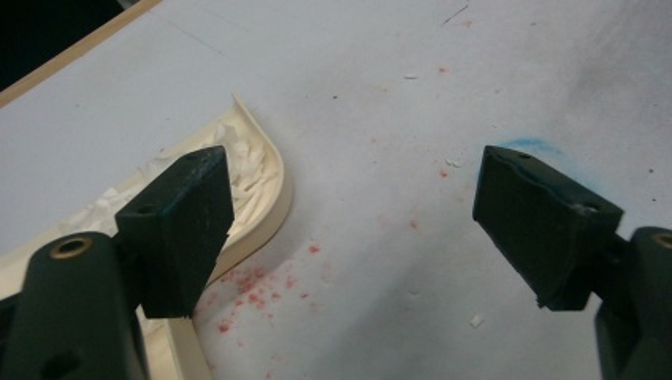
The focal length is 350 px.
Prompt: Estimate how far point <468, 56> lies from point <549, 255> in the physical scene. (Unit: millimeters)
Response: 153 millimeters

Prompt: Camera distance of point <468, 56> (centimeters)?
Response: 19.7 centimeters

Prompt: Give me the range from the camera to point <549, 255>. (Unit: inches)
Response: 3.1 inches

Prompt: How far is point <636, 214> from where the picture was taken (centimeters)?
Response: 13.0 centimeters

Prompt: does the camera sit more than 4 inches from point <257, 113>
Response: yes

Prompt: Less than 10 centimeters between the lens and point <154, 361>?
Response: no

